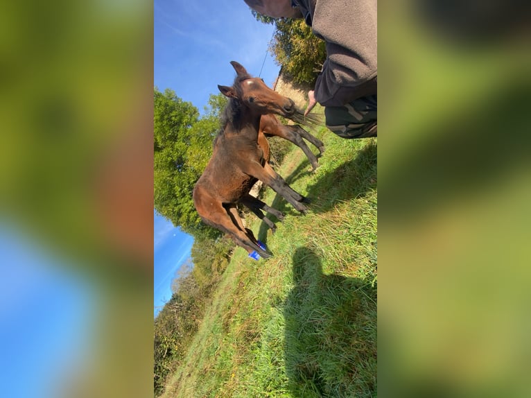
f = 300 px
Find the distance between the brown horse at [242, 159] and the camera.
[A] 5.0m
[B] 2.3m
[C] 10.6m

[B] 2.3m

